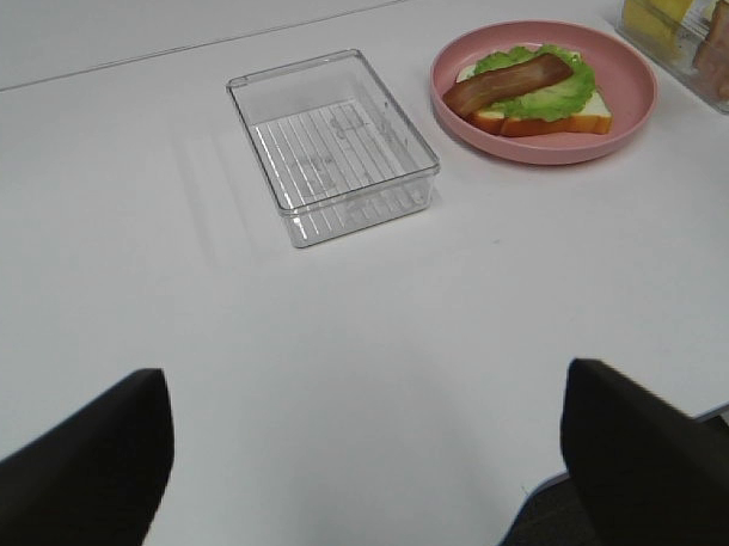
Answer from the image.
In three-dimensional space, how far apart are point (x=301, y=155) and point (x=164, y=431), in inches?
Roughly 17.8 inches in a straight line.
Depth of point (x=301, y=155) from the viewer, in inches?
Close to 21.5 inches.
How much larger is the depth of point (x=607, y=278) than that of point (x=475, y=522), in inches?
4.1 inches, approximately.
Tell me which of point (x=607, y=525) and point (x=301, y=108) sits nearer to the lens.
Point (x=607, y=525) is closest.
